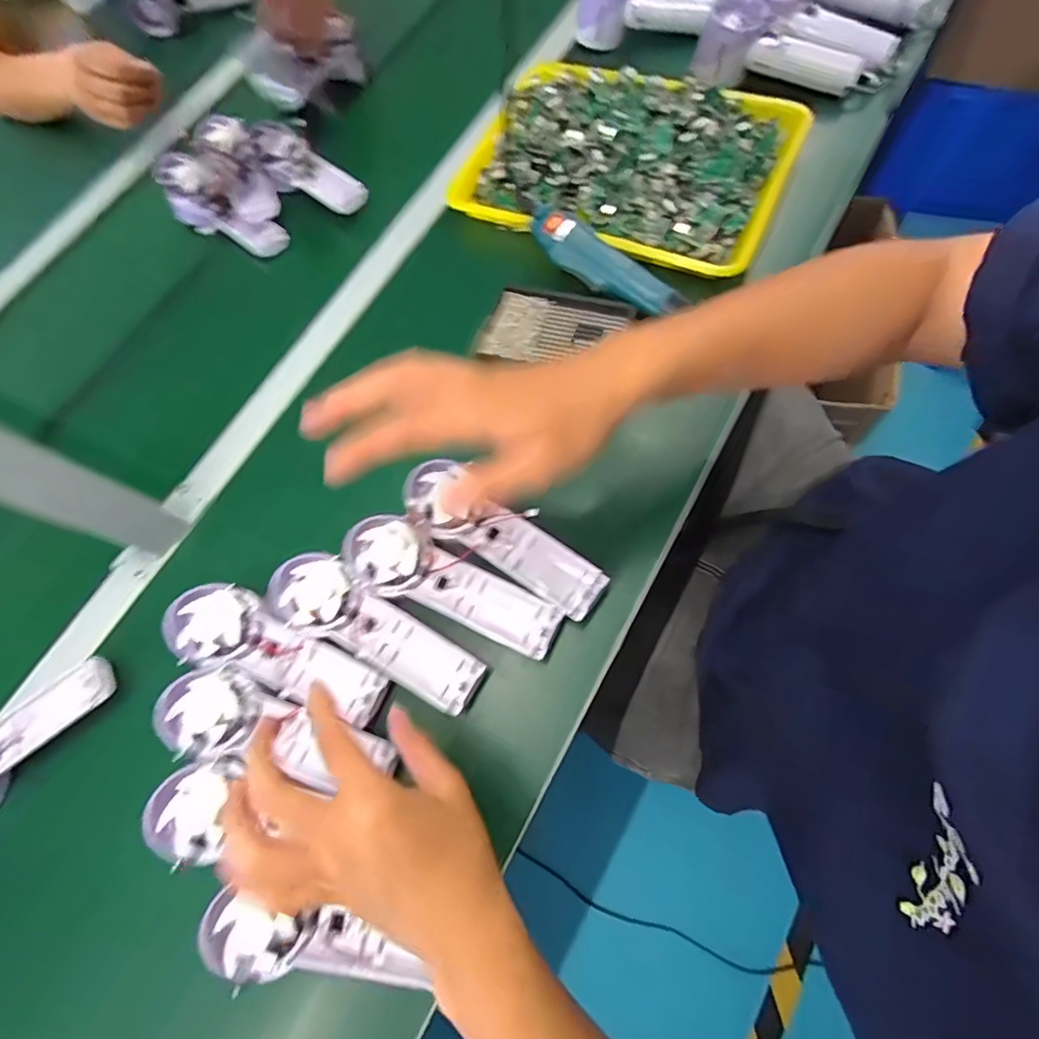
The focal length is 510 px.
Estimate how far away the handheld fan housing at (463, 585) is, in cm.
40.4
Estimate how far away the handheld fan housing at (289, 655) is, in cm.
40.1
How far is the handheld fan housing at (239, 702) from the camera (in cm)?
37.8
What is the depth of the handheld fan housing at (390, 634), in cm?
39.8
